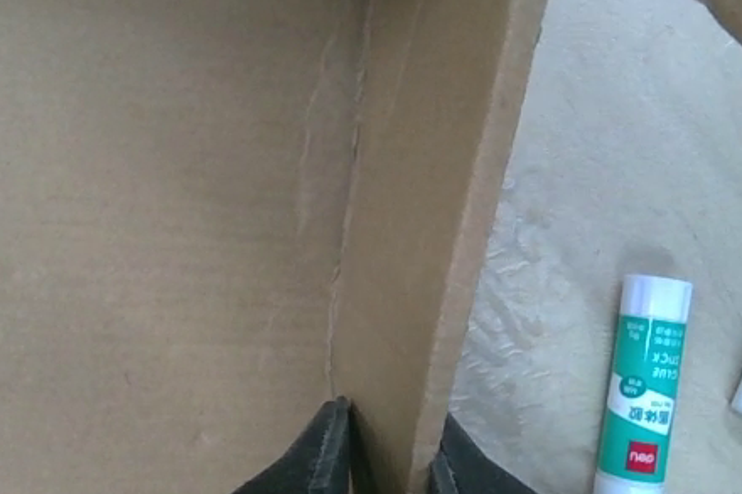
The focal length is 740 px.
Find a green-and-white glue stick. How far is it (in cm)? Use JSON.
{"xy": [656, 297], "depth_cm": 21.3}
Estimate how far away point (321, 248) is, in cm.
18.5
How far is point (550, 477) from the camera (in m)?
0.225
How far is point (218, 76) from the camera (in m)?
0.174
